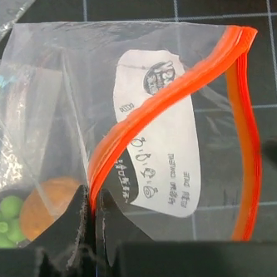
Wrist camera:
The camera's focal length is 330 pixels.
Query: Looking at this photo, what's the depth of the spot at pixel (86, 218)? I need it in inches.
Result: 4.3
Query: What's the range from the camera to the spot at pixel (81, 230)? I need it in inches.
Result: 3.7
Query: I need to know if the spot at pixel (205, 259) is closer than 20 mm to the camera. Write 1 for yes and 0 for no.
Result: 0
